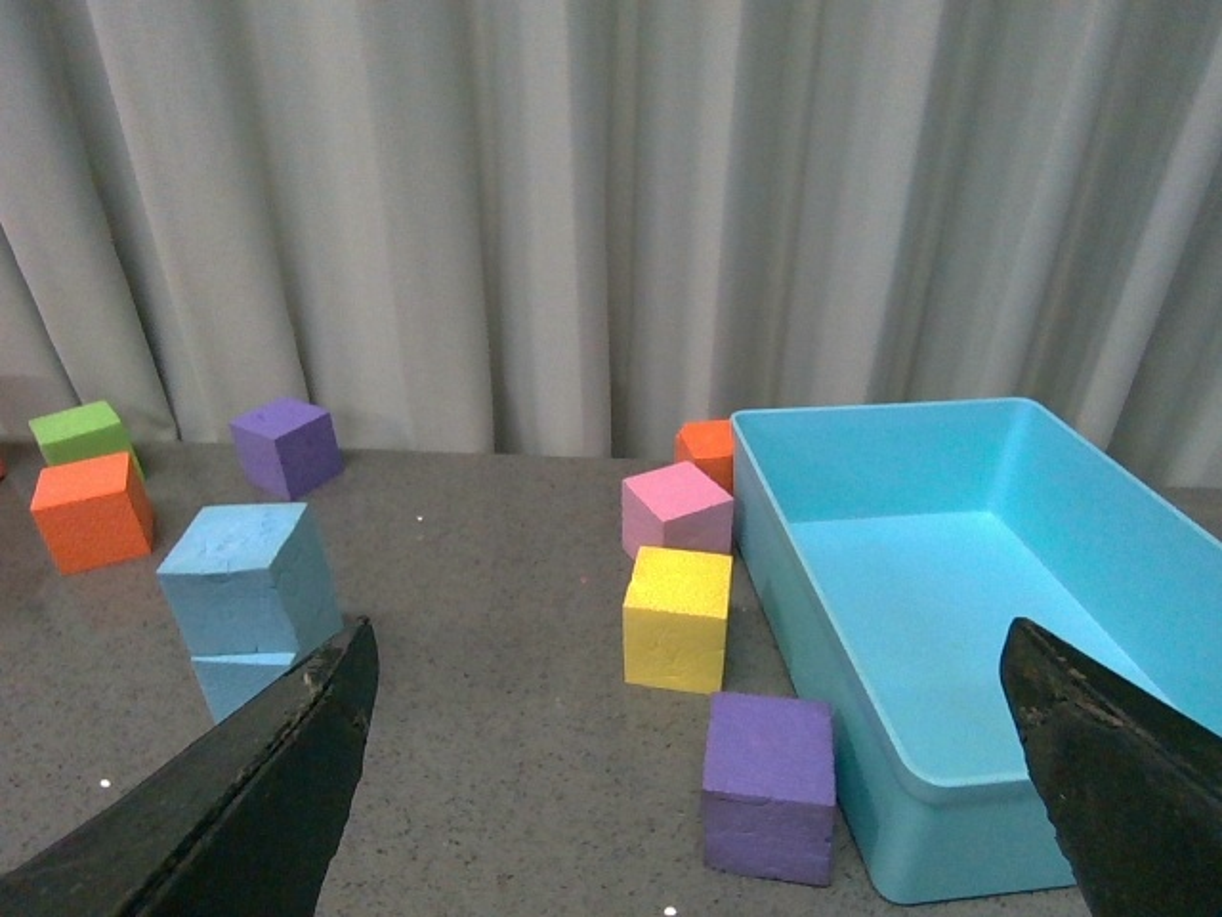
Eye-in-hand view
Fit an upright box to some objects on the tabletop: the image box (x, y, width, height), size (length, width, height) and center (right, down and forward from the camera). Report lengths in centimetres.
- purple cube: [703, 692, 133, 194], [5.8, 5.8, 5.9], [7.3, 15.9, 35.9] cm
- yellow cube: [622, 546, 109, 147], [5.9, 5.0, 6.4], [3.9, 10.1, 45.7] cm

